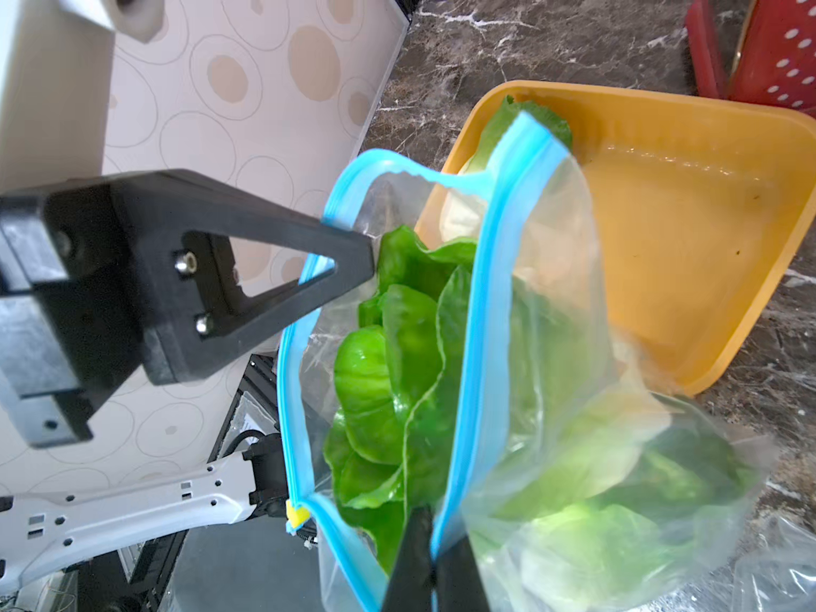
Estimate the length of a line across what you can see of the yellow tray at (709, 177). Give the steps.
True size: about 27.6 cm
Opposite edges: (561, 83), (778, 282)
Apparent size = sqrt((778 - 561)^2 + (282 - 83)^2) = 294 px
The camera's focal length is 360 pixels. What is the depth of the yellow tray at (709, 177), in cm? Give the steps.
Depth = focal length * true size / apparent size = 360 * 27.6 / 294 = 33.8 cm
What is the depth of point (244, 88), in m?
0.570
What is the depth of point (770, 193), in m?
0.335
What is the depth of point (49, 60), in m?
0.099
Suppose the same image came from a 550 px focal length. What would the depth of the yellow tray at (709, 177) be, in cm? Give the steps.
Depth = focal length * true size / apparent size = 550 * 27.6 / 294 = 51.6 cm
